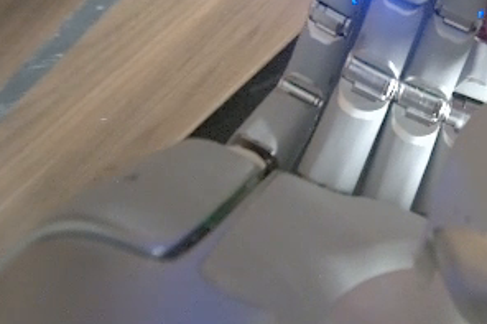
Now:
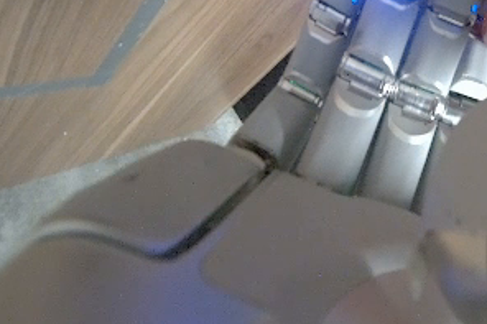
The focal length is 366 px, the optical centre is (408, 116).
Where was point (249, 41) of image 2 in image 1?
[86, 176]
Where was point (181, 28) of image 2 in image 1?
out of view
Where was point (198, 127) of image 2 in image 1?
hidden
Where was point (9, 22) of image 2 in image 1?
out of view
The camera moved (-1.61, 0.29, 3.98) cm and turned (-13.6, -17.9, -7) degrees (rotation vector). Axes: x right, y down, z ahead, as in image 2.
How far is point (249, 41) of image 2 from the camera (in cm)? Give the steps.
In image 1: (86, 176)
Lens distortion: small, but non-square pixels can throw off triangulation
Depth by eye: about 45.2 cm
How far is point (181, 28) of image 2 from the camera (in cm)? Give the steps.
In image 1: out of view, so can't triangulate
Depth by eye: about 34.7 cm
